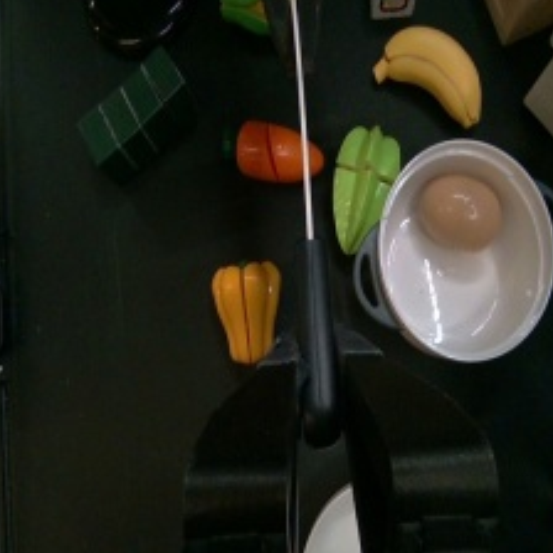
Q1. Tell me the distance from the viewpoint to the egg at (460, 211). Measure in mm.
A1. Around 278 mm.

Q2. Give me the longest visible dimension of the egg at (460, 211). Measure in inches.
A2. Around 2.2 in.

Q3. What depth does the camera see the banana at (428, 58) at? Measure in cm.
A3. Around 30.0 cm.

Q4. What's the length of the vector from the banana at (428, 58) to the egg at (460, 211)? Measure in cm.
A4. Around 9.7 cm.

